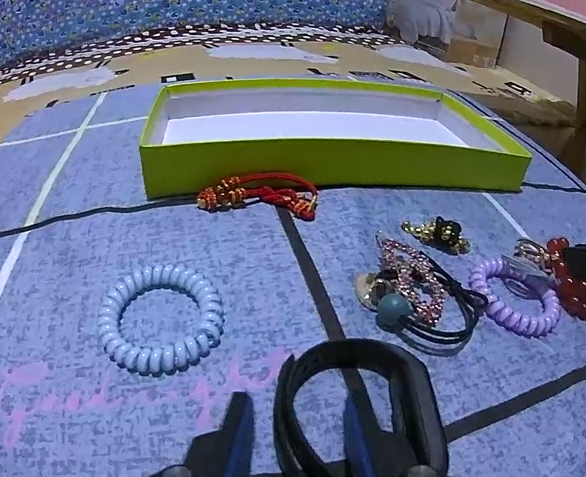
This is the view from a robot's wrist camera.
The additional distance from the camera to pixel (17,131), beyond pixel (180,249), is 0.15 metres.
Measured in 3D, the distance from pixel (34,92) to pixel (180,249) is 0.86 metres.
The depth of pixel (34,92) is 0.72 metres.
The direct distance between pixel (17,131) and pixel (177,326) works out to 0.35 metres.
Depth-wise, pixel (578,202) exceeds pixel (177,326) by 0.13 metres.
